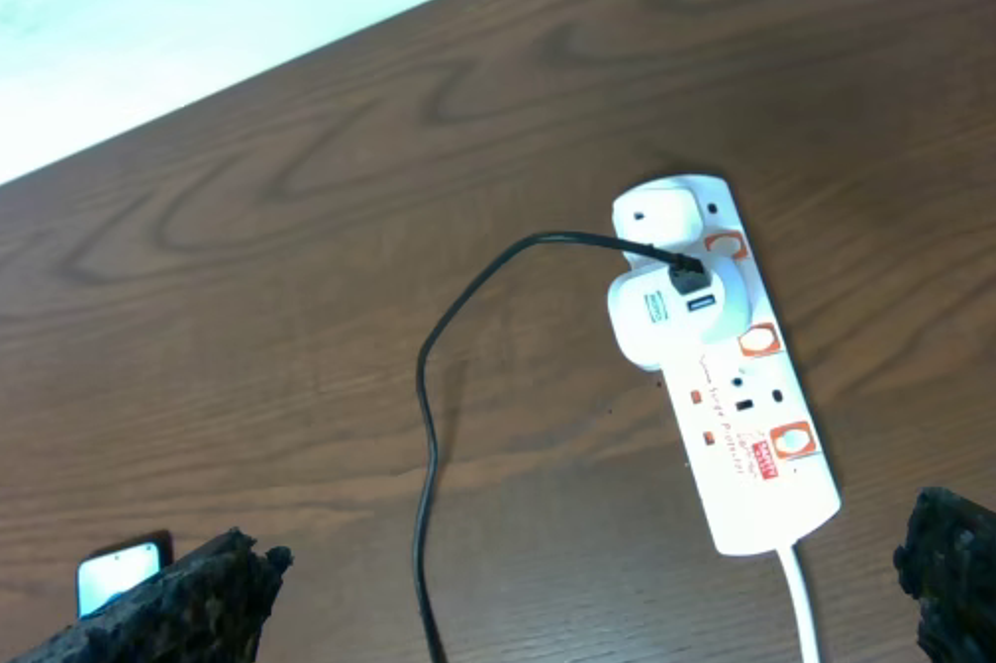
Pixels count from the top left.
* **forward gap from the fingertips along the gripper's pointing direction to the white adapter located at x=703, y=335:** 21.6 cm
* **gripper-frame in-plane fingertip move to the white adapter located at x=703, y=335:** 7.0 cm to the right; 6.1 cm down
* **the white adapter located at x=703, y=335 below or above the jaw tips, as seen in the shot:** above
